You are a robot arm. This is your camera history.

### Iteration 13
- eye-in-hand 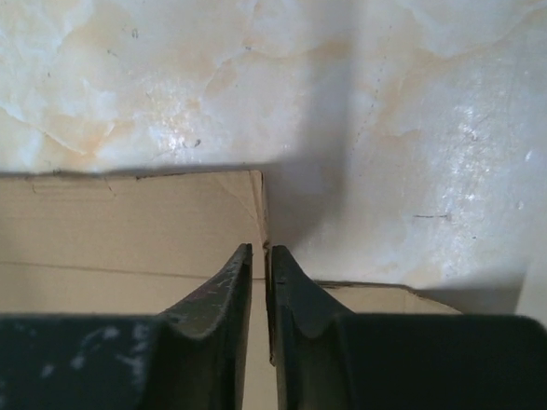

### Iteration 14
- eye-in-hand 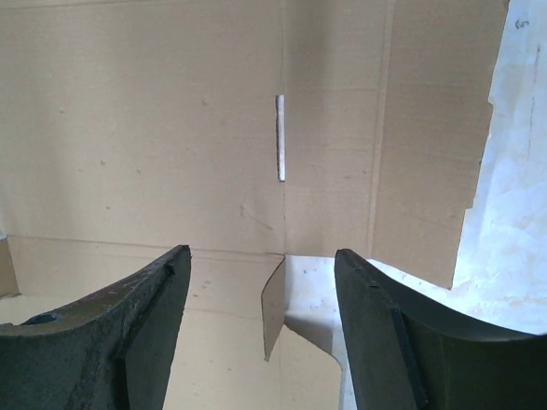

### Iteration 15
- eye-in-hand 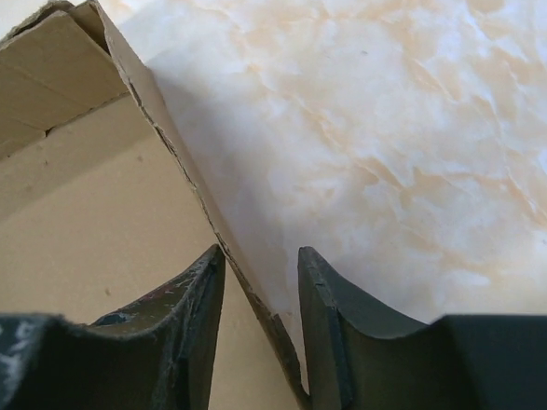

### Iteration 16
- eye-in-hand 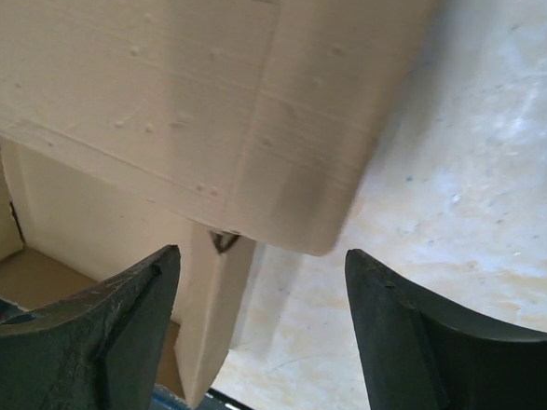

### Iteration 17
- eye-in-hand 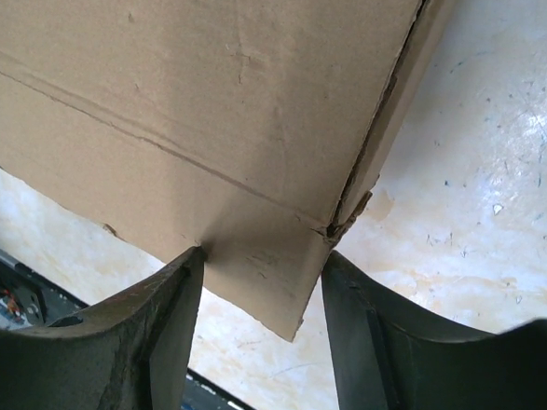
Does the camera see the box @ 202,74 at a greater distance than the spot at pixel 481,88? no
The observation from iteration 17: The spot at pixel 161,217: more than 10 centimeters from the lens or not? yes
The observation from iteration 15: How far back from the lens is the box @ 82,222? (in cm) about 18.5 centimeters
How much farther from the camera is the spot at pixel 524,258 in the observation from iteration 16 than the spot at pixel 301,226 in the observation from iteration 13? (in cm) 3.2 centimeters
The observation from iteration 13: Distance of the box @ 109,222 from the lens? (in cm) about 19.5 centimeters
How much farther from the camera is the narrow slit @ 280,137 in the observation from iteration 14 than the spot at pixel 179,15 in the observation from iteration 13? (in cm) 10.7 centimeters
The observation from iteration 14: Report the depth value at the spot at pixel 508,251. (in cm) about 25.5 centimeters
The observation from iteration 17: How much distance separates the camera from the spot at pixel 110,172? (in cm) about 15.3 centimeters
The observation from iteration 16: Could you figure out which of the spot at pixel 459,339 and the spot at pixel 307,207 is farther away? the spot at pixel 307,207
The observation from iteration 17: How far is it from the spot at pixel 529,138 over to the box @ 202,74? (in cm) about 14.2 centimeters
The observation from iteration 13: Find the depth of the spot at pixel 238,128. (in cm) about 15.6 centimeters
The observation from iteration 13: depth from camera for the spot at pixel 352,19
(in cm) about 12.9 centimeters
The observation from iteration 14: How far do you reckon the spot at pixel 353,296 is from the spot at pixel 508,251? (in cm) about 19.6 centimeters
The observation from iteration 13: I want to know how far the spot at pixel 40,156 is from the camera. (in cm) about 19.0 centimeters
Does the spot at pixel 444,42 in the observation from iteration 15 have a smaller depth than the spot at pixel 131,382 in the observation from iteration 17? no
